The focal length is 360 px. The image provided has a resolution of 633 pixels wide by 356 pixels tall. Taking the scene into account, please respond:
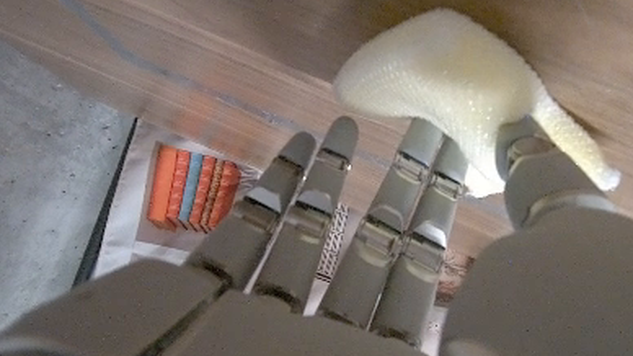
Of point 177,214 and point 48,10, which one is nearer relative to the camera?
point 48,10

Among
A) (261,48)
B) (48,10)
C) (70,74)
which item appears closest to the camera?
(261,48)

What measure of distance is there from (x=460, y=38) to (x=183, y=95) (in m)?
0.287

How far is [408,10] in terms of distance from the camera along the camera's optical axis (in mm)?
115

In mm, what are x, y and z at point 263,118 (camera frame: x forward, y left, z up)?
(302, 38, 41)

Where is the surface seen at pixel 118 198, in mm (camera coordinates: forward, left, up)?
(593, 283, -33)

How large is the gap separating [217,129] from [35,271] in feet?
1.304

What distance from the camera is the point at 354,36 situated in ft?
0.472

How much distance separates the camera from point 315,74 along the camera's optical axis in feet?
0.618

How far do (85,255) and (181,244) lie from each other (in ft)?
0.461

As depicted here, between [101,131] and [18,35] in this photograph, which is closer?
[18,35]

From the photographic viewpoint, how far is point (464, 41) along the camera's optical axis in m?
0.101

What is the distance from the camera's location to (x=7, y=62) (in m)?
0.481

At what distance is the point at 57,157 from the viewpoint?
0.578 m

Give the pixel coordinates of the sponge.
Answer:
[446, 74]

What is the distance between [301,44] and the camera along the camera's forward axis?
0.170 metres

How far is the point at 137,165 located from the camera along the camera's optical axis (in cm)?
59.5

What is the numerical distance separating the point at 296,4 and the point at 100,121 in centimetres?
57.3
